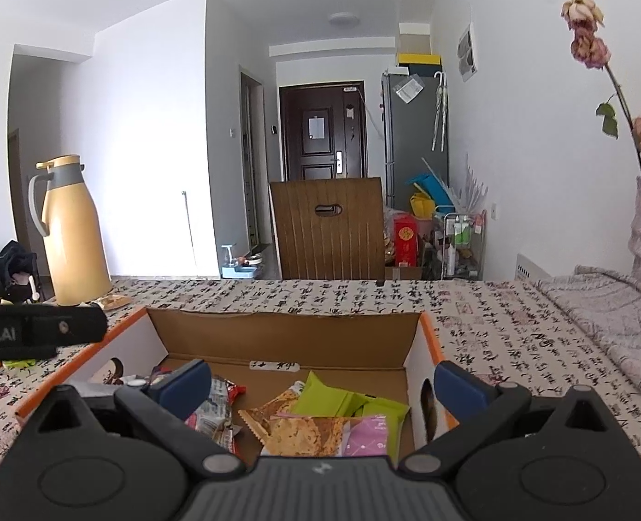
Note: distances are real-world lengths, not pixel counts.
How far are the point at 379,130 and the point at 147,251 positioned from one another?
3.252 m

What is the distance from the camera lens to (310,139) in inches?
178.82

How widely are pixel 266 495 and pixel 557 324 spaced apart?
50.9cm

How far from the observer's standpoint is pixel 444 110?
2.620 metres

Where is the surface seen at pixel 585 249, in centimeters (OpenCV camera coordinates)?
(79.9, -4.9, 81.0)

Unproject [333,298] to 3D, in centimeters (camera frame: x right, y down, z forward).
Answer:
(2.1, 6.3, 56.5)

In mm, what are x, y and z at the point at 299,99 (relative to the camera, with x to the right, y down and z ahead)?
(-295, -2237, 4388)

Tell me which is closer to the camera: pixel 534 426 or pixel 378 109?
pixel 534 426

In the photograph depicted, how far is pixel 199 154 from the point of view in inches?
101.73

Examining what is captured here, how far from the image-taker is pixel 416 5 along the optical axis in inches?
98.93

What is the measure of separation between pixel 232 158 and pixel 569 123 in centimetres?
284.4

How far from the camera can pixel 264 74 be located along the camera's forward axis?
12.651ft

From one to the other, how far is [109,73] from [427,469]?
3.637 meters

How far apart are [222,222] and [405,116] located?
184.0 cm

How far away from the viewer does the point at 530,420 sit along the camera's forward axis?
69mm

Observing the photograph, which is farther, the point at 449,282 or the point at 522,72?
the point at 522,72

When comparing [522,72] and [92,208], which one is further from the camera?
[522,72]

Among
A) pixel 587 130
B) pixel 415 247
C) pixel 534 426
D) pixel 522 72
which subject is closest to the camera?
pixel 534 426

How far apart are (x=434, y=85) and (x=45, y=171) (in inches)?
114.13

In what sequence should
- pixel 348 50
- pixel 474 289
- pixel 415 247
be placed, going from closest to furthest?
1. pixel 474 289
2. pixel 415 247
3. pixel 348 50

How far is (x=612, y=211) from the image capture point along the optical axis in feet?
2.163

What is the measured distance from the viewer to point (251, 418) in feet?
0.807

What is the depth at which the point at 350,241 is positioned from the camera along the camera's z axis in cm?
117.3
